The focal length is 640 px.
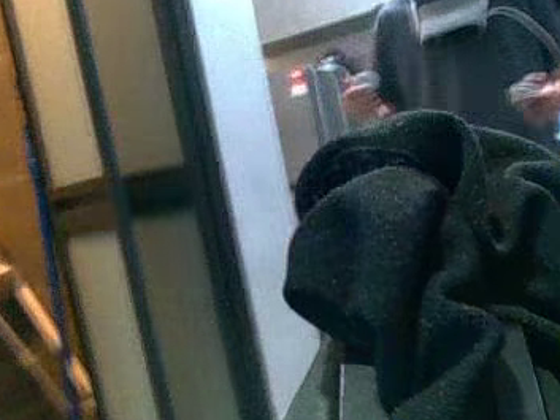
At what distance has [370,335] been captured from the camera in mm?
81

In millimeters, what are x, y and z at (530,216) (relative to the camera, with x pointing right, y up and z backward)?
(37, -1, -92)

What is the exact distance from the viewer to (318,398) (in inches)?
3.02

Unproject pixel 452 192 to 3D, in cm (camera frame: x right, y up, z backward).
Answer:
(2.7, 0.3, -9.8)

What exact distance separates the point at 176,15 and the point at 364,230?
116.7cm

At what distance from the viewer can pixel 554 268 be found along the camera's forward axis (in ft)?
0.29

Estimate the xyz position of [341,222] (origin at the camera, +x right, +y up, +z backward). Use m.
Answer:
(0.008, -0.002, -0.086)

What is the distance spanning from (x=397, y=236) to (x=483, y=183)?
0.071 ft

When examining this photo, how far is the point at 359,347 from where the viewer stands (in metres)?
0.08

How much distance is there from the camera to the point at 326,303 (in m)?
0.08

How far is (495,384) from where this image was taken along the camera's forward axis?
0.246 feet

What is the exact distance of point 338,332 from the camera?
0.270ft

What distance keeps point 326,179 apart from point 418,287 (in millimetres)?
27

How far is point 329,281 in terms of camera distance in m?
0.08

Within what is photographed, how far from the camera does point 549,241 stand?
0.09m
